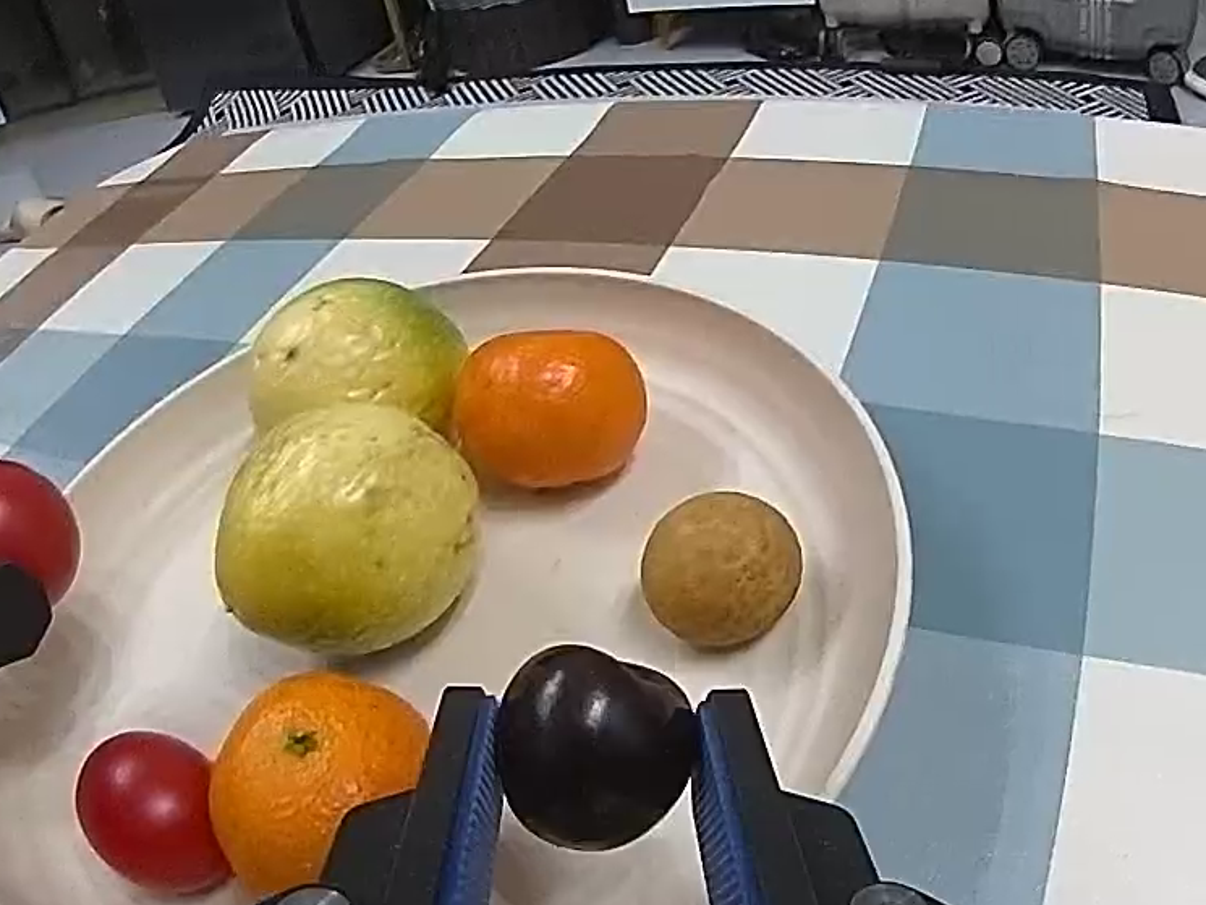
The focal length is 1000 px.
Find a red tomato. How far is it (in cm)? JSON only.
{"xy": [144, 790], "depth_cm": 15.5}
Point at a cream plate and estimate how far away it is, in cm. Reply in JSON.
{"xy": [144, 645], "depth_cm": 22.0}
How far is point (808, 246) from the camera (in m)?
0.30
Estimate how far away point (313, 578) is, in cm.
17.4
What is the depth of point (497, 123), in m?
0.42
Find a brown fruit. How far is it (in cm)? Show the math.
Location: (721, 572)
Edges: (664, 624), (777, 511)
Size in the image = √((777 - 664)² + (624 - 511)²) = 160 px
Physical size ≈ 2.9 cm
Distance = focal length × physical size / size in the image = 1000 × 2.9 / 160 = 18.1 cm
